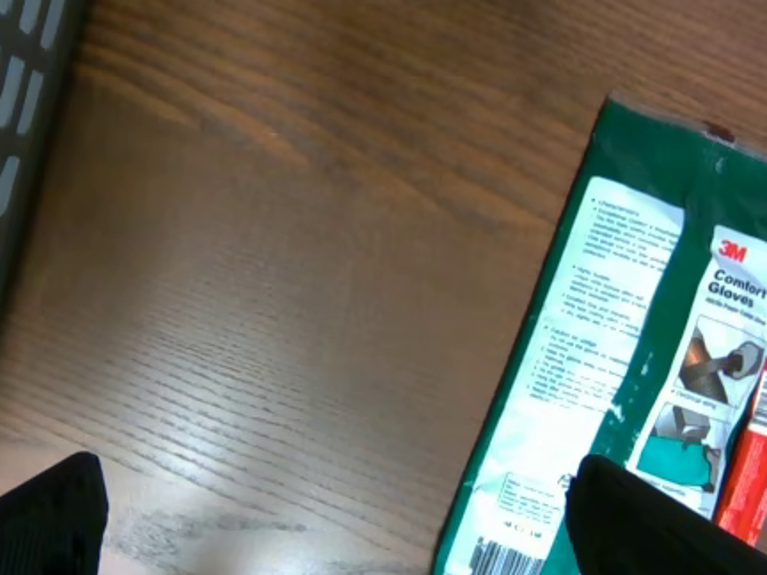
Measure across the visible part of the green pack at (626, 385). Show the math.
Actual span ≈ 12.2 cm
Edges: (515, 343), (736, 427)
Span in pixels = √((736 - 515)² + (427 - 343)²) = 236 px
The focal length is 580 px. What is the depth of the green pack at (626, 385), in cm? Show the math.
Depth = focal length × actual span / span in pixels = 580 × 12.2 / 236 = 30.0 cm
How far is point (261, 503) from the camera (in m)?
0.307
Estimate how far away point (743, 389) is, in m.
0.297
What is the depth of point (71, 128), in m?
0.285
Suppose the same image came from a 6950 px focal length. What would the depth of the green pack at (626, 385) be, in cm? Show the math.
Depth = focal length × actual span / span in pixels = 6950 × 12.2 / 236 = 359.3 cm
